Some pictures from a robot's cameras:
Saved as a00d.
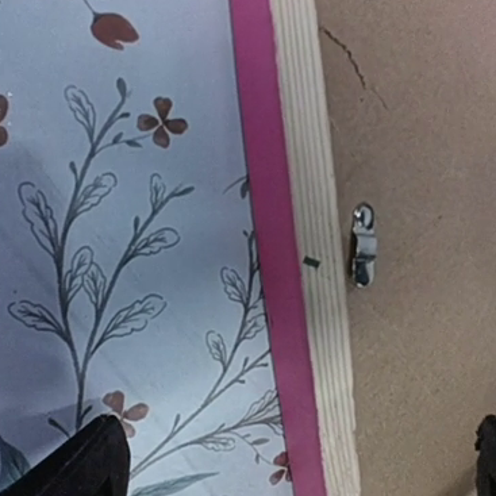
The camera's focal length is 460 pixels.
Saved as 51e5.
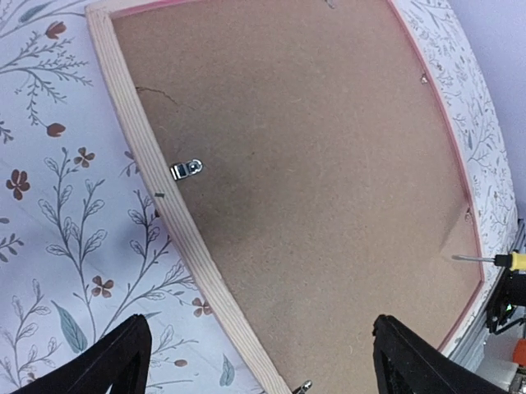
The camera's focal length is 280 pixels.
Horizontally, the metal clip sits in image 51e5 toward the left.
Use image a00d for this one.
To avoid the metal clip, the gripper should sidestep left.
